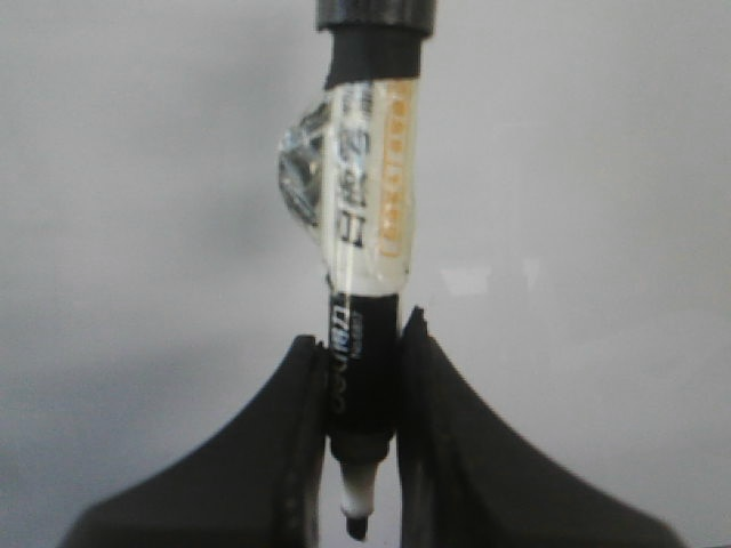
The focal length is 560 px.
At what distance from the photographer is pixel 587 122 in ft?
0.686

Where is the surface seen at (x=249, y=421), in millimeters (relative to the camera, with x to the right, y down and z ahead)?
(-17, 25, 82)

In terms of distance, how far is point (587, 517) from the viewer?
6.1 cm

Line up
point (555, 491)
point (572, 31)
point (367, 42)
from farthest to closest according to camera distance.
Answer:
point (572, 31) > point (367, 42) > point (555, 491)

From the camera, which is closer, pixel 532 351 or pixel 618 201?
pixel 618 201

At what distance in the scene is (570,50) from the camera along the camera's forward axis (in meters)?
0.195

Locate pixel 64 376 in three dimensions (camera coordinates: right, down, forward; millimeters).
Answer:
(-117, 49, 219)

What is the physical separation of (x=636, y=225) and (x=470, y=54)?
105 millimetres

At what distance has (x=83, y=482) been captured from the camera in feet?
0.793

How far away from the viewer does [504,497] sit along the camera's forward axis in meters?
0.064

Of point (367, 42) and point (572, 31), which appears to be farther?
point (572, 31)

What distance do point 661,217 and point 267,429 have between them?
0.688ft

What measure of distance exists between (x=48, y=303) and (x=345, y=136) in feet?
0.521

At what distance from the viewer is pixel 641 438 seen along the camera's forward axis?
11.49 inches

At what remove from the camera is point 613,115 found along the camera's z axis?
209 millimetres

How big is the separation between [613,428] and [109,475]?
0.782ft

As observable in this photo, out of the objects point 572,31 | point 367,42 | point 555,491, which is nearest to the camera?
point 555,491

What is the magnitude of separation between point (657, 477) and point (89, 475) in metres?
0.289

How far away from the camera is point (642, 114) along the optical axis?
211 mm

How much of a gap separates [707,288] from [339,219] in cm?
22.5

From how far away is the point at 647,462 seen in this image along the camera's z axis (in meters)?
0.303

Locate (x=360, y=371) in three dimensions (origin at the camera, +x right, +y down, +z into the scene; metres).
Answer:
(-0.001, 0.024, 0.108)

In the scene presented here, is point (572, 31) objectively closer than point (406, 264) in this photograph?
No
